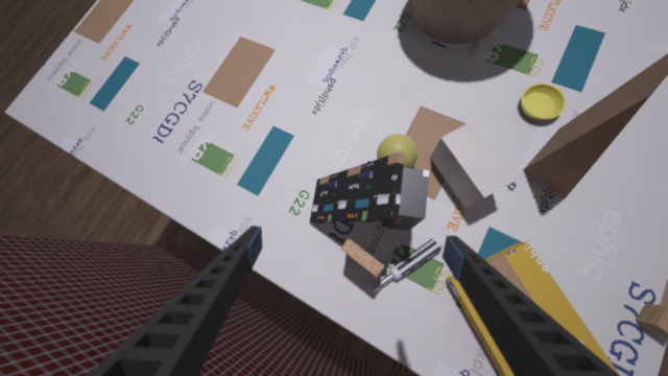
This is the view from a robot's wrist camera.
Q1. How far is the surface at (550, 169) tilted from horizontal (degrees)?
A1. 90

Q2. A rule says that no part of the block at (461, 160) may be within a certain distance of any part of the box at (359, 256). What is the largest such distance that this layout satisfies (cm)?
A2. 14.1

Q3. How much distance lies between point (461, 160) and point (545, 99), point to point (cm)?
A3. 19.8

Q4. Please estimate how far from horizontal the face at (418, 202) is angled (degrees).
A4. 0

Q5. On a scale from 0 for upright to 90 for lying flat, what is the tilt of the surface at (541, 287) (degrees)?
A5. 90

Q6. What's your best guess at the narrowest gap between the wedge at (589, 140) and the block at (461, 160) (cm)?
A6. 5.4

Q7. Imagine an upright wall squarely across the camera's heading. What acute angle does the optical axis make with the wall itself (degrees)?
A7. 17

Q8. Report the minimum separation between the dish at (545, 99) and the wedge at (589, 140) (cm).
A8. 1.6

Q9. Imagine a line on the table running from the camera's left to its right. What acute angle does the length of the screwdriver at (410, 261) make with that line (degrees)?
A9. 34

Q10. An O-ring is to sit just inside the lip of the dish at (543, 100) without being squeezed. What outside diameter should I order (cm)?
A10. 5.2

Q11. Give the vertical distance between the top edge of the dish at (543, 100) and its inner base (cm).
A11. 1.2

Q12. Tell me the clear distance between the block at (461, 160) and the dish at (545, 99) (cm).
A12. 10.3

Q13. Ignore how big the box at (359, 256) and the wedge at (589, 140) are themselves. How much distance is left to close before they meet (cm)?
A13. 24.0

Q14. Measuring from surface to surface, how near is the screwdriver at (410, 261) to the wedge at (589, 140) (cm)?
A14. 16.0

